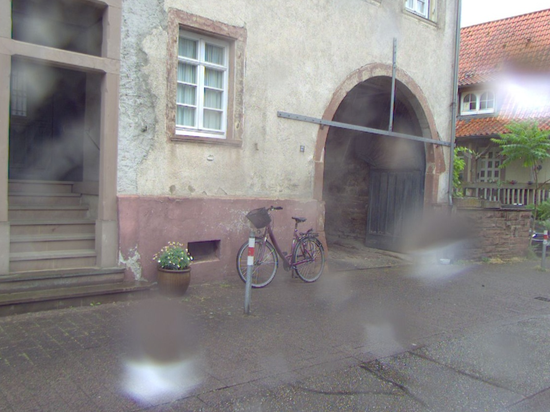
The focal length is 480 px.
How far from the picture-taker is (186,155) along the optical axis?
22.2ft

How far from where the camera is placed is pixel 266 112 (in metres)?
7.71

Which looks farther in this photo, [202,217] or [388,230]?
[388,230]

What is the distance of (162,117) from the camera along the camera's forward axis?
645 centimetres

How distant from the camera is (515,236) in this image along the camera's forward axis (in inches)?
524

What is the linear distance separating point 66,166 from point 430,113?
25.7 feet

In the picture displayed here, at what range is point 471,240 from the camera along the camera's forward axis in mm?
12297

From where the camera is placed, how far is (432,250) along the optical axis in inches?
449

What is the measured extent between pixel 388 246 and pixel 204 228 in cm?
625

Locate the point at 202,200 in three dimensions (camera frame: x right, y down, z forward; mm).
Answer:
(-1048, -71, 6914)

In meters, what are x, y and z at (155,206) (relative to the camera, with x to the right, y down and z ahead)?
(-1.62, 0.00, 6.39)

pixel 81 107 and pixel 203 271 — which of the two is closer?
pixel 203 271

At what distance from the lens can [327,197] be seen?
44.4 feet

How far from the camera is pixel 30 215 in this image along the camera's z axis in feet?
20.6

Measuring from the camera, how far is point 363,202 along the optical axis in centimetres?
1273

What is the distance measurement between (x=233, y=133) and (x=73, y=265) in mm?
2998

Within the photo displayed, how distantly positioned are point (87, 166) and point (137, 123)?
4.98 feet

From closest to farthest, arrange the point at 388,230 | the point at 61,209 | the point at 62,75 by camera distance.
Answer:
1. the point at 61,209
2. the point at 62,75
3. the point at 388,230

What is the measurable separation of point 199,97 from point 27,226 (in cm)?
299

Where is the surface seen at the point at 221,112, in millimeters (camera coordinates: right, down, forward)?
(-834, -1388, 7388)

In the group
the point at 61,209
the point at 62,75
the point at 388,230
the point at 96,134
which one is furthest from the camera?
the point at 388,230

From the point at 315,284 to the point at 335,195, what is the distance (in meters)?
6.04

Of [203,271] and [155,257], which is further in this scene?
[203,271]
